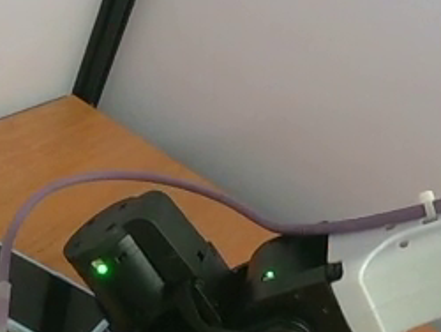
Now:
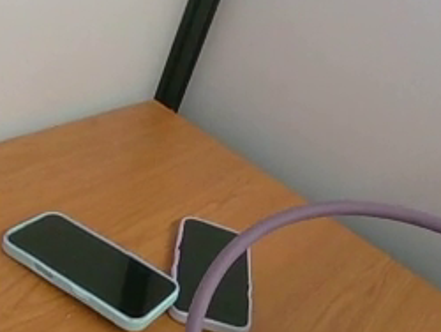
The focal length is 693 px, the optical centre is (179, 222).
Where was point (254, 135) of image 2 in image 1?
[179, 129]
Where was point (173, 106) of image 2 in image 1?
[92, 102]
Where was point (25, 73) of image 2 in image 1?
out of view
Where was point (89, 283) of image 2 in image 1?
[16, 311]
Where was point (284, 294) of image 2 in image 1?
hidden
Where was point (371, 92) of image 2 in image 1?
[297, 87]
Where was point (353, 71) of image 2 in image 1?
[279, 65]
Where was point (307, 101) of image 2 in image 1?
[232, 95]
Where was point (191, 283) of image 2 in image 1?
hidden
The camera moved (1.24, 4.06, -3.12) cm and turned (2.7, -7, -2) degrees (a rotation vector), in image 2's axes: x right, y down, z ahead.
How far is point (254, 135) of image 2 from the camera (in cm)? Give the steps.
Match in image 1: (179, 129)
Lens distortion: small
Without the rotation = (179, 129) rotated by (-2.7, 7, 2) degrees = (267, 163)
Disparity in y = 163 − 135 = 28 px
Pixels from centre = 163 − 222 = -59 px
Depth = (focal length × move down − pixels from centre × move ahead) / disparity = (693 × 4.06 − (-59) × (-3.12)) / 28 = (2813.58 − 184.08) / 28 = 2629.5 / 28 = 93.9 cm
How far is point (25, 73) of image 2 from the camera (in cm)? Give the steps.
Match in image 1: out of view, so can't triangulate
Estimated depth ≈ 72.3 cm
